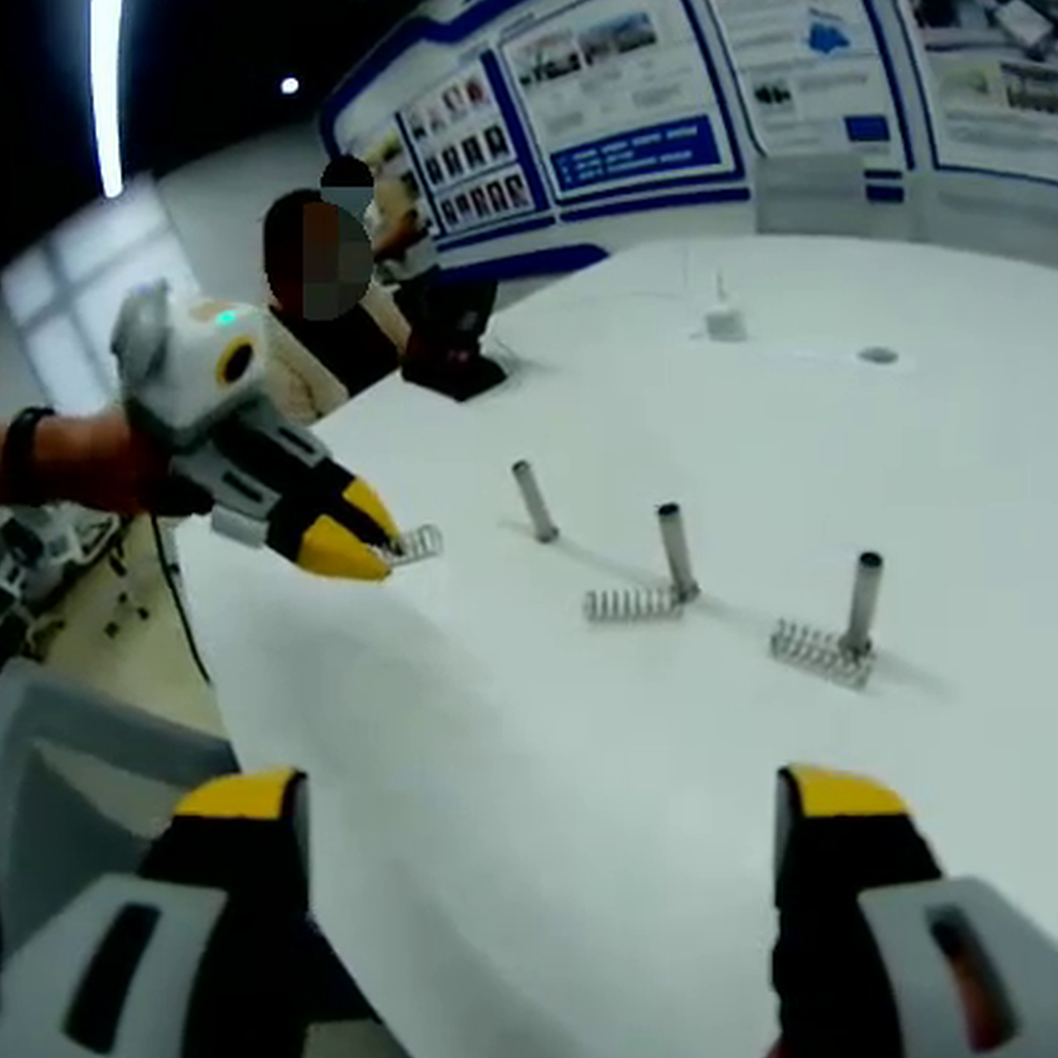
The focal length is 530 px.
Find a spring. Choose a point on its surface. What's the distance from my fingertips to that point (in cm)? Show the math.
Where the fingertips would meet: at (559, 769), depth ≈ 12.5 cm
Spring: at (622, 602), depth ≈ 29.4 cm
Forward = object depth − fingertip depth = 29.4 − 12.5 = 16.9 cm
Right of the fingertips ≈ 4.0 cm
Down from the fingertips ≈ -1.9 cm
Distance = √(forward² + right² + down²) = √(16.9² + 4.0² + (-1.9)²) = 17.5 cm
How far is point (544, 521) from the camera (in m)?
0.346
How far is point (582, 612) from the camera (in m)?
0.294
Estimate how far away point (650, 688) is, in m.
0.241
